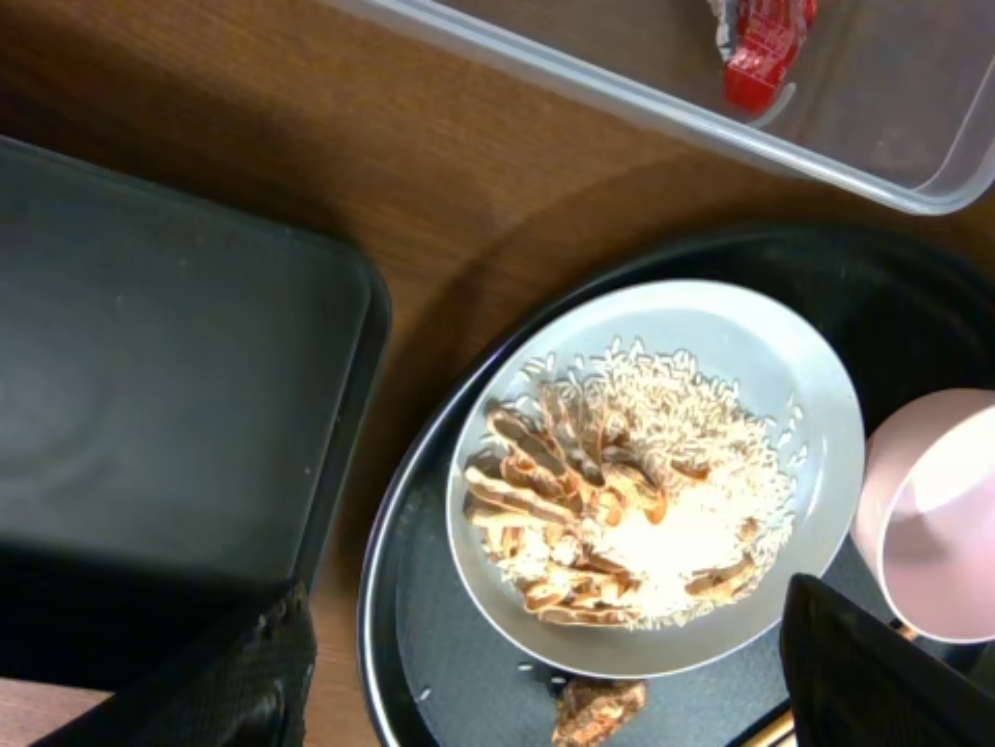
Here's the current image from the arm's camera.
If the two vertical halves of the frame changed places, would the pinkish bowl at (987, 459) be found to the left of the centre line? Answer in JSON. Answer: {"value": "yes"}
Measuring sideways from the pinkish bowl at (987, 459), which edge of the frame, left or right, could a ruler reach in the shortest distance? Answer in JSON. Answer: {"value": "right"}
